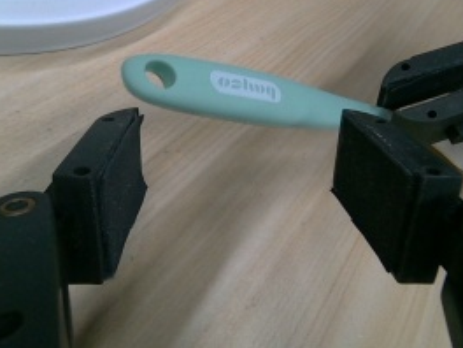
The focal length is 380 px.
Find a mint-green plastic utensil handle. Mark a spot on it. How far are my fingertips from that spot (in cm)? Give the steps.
Where the fingertips would meet: at (249, 145), depth: about 11.2 cm
Mint-green plastic utensil handle: at (188, 85), depth: about 8.5 cm
Ahead = object depth - fingertip depth = 8.5 - 11.2 = -2.7 cm
Right of the fingertips: about -1.6 cm
Down from the fingertips: about -1.4 cm
Total distance = sqrt(ahead^2 + right^2 + down^2) = sqrt((-2.7)^2 + (-1.6)^2 + (-1.4)^2) = 3.4 cm
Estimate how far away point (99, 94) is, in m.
0.12
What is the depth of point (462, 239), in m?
0.07
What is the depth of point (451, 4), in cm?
31.1
